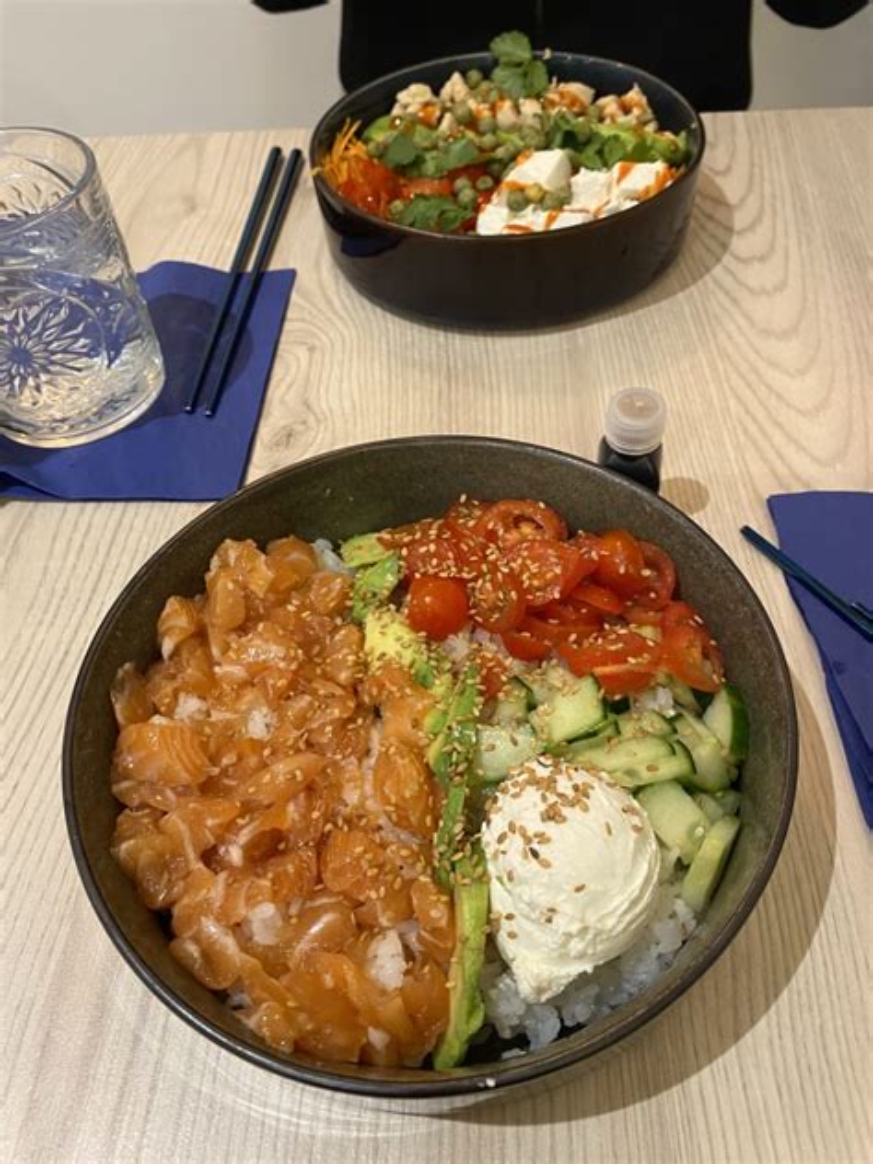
Between the pair of chopsticks at (240, 267) and the poke bowl at (411, 791), what's closest to the camera? Answer in a sentence. Out of the pair of chopsticks at (240, 267) and the poke bowl at (411, 791), closest to the camera is the poke bowl.
Between the scoop of white cream and the black chopstick at (258, 269), what's closest to the camera? Answer in a sentence. Out of the scoop of white cream and the black chopstick at (258, 269), closest to the camera is the scoop of white cream.
Between the spot at pixel (207, 606) and the spot at pixel (337, 977), what's closest to the camera? Answer in a sentence. Out of the spot at pixel (207, 606) and the spot at pixel (337, 977), closest to the camera is the spot at pixel (337, 977).
Find the distance between the pair of chopsticks at (240, 267) and the scoop of white cream at (566, 873). Answer in a sentence. distance from the pair of chopsticks at (240, 267) to the scoop of white cream at (566, 873) is roughly 0.390 meters
Report the depth value at the spot at pixel (376, 722). Answer in a sentence. Measured from the camera, the spot at pixel (376, 722) is 0.569 meters away.
So how far away from us is the spot at pixel (223, 842) in this picture? Answer in a sentence. Judging by eye, the spot at pixel (223, 842) is 0.537 meters from the camera.
